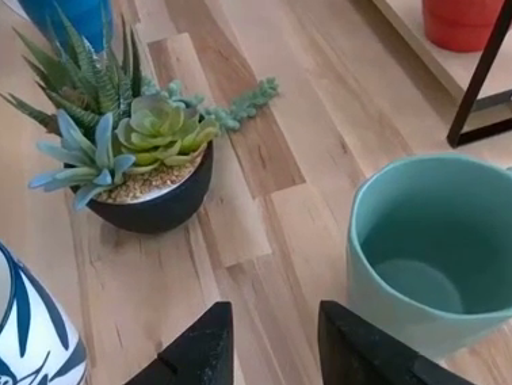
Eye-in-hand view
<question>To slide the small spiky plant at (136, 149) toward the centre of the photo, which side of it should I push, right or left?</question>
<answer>left</answer>
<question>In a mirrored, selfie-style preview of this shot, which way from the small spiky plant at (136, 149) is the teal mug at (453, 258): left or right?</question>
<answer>left</answer>
